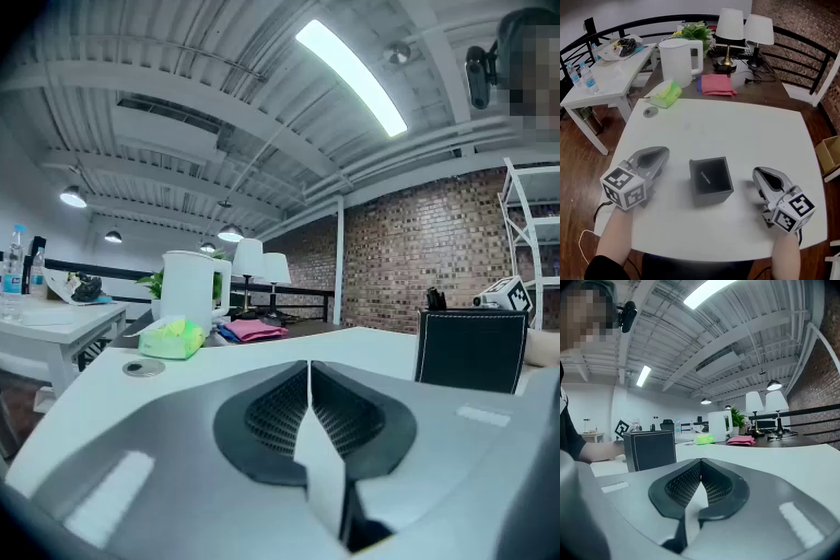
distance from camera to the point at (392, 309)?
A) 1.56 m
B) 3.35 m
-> A
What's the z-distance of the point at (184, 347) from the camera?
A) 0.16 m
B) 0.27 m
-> B
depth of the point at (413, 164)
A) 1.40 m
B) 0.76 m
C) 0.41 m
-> A
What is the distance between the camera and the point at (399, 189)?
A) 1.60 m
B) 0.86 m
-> A
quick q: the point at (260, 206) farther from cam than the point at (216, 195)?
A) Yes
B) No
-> A
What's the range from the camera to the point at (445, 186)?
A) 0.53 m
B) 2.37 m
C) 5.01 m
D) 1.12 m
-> D
